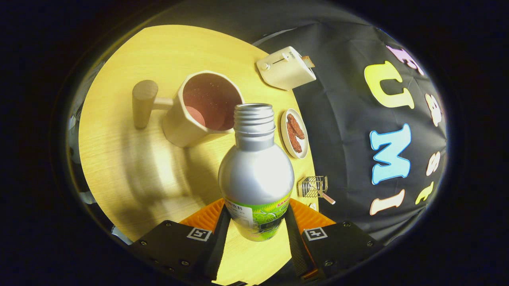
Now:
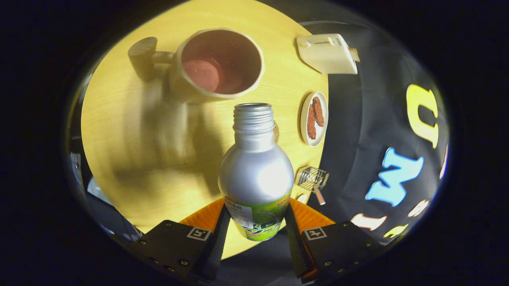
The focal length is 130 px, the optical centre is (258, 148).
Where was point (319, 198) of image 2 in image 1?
[328, 199]
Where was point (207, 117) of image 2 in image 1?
[203, 157]
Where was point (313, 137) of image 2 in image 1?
[299, 150]
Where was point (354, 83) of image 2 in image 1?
[317, 89]
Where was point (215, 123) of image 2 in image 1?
[210, 161]
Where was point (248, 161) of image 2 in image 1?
moved
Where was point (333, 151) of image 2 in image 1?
[322, 156]
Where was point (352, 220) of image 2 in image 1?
[371, 207]
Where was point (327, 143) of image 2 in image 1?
[314, 152]
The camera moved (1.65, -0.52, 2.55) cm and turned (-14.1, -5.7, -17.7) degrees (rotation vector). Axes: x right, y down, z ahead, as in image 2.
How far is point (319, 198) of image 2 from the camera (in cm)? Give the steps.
Same point in image 1: (328, 199)
Lens distortion: too large to triangulate
Depth ≈ 30.3 cm
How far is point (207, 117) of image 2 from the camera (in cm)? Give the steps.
Same point in image 1: (203, 157)
Lens distortion: too large to triangulate
Depth ≈ 18.4 cm
